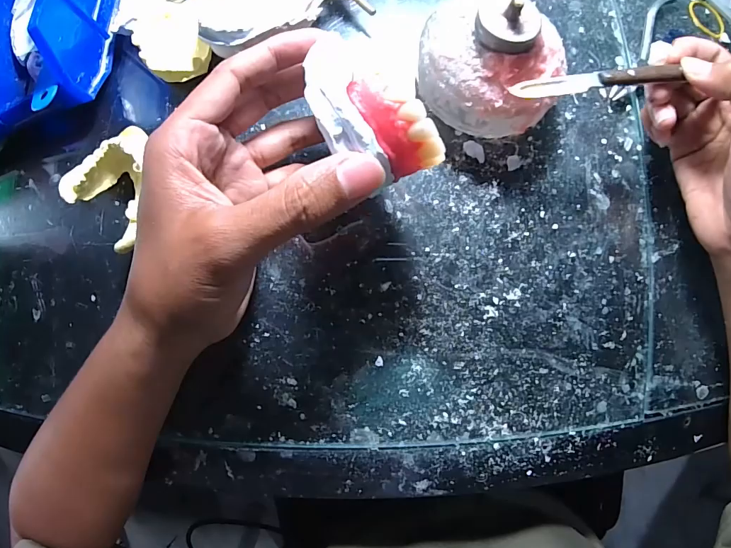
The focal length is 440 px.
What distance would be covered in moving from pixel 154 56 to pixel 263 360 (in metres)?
0.187

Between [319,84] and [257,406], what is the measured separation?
0.168 meters

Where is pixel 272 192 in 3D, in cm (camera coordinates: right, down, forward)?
(-3.0, -2.6, 13.7)

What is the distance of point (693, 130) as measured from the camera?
0.183 metres

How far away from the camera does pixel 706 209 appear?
174 mm

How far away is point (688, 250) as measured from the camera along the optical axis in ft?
0.709

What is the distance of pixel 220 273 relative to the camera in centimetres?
13.9

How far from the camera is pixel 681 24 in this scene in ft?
0.717

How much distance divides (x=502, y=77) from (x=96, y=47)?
253mm

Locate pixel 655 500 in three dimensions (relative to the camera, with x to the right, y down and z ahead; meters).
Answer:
(0.860, 0.696, 0.973)

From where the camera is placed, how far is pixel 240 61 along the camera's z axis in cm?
15.7

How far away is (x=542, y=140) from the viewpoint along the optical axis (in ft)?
0.726

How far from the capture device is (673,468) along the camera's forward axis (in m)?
0.951

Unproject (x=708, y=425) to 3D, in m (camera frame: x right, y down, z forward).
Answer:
(0.229, 0.103, 0.213)

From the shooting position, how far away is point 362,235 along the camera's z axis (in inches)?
8.87

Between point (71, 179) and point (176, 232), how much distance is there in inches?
5.54
